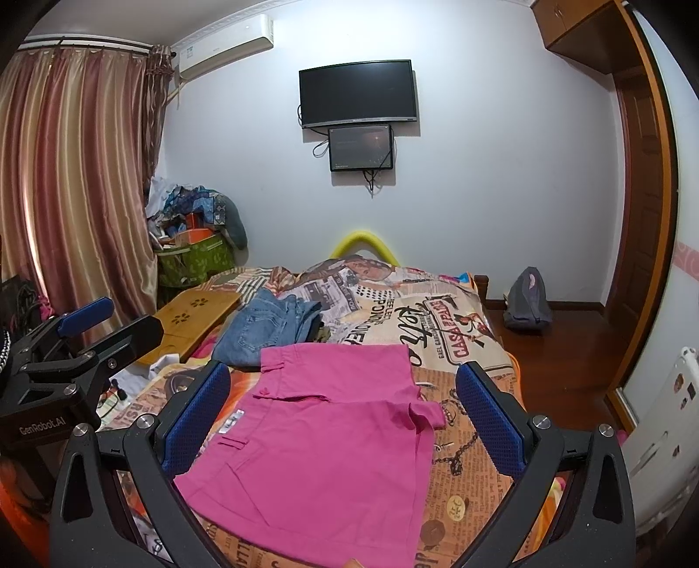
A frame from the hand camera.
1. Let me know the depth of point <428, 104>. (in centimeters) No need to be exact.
I'd estimate 134 centimeters.
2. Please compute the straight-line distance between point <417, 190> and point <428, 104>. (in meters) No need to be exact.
roughly 0.59 meters
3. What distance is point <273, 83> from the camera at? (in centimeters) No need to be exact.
Point <273, 83> sits about 144 centimeters away.
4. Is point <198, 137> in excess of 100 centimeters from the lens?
yes
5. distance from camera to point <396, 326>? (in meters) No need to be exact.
Roughly 0.66 meters.
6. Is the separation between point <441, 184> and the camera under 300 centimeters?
yes
